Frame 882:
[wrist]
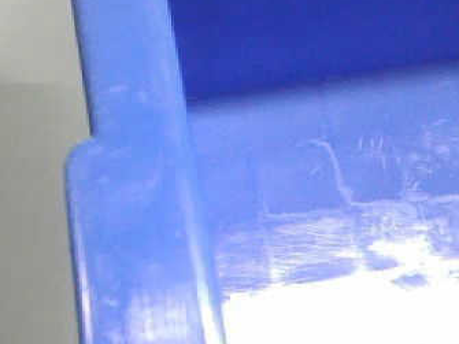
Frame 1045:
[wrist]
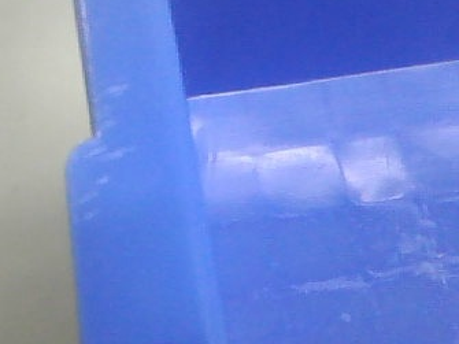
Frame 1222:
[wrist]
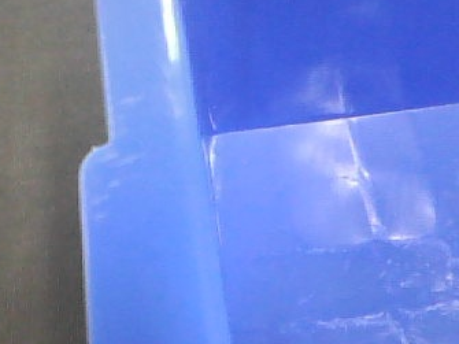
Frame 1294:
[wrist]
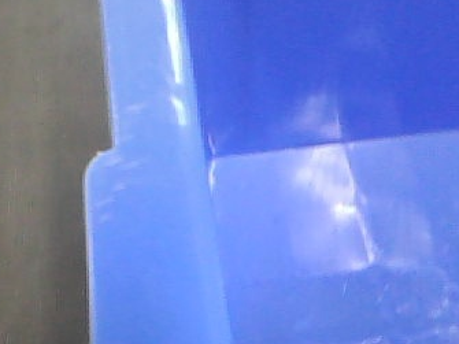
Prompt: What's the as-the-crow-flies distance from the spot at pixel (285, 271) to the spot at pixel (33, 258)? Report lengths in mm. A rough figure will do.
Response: 273 millimetres

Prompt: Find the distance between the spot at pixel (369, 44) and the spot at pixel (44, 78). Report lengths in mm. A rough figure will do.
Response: 431 millimetres

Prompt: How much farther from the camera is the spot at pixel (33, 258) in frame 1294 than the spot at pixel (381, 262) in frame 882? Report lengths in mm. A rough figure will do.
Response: 214 millimetres

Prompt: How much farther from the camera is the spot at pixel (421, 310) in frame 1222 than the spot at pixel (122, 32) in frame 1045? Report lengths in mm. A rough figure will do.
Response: 165 millimetres

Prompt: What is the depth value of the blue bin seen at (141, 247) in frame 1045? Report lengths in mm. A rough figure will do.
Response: 94 millimetres

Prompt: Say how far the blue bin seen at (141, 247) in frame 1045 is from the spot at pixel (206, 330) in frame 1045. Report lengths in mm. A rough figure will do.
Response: 15 millimetres

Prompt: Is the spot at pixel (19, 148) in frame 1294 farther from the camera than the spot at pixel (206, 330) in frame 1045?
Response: yep

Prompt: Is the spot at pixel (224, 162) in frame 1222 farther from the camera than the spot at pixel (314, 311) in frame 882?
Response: yep

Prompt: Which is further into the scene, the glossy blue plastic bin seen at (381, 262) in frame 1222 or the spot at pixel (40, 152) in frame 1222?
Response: the spot at pixel (40, 152) in frame 1222

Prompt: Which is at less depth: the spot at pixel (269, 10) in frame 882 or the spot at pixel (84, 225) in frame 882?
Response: the spot at pixel (84, 225) in frame 882

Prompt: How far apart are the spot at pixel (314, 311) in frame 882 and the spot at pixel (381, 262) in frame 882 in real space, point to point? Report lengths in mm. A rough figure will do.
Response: 36 millimetres

